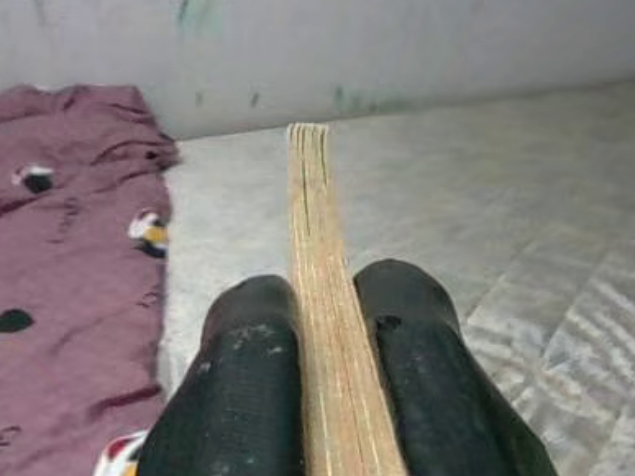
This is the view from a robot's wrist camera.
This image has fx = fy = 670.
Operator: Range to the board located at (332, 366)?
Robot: 76mm
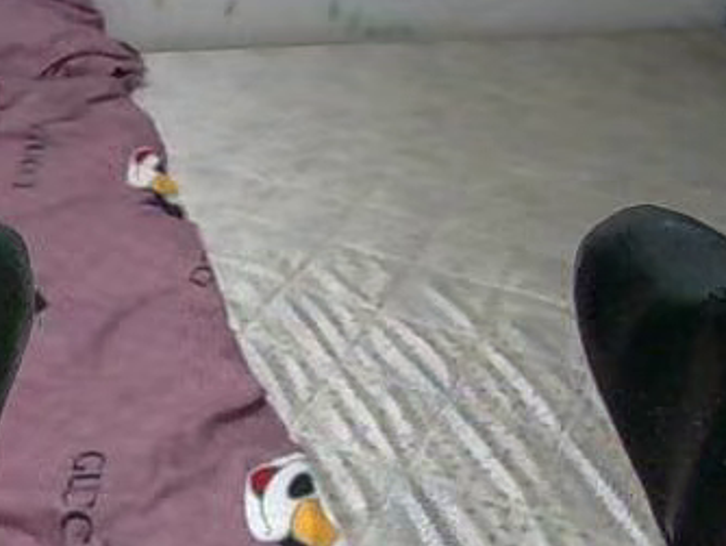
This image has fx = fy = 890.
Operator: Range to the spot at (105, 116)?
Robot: 1044mm
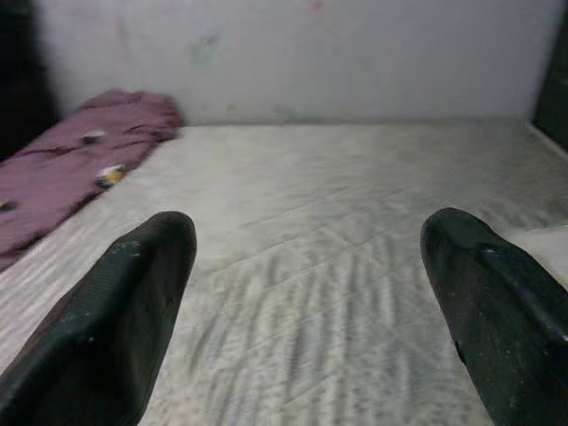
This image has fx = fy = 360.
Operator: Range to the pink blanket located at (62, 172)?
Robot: 1077mm
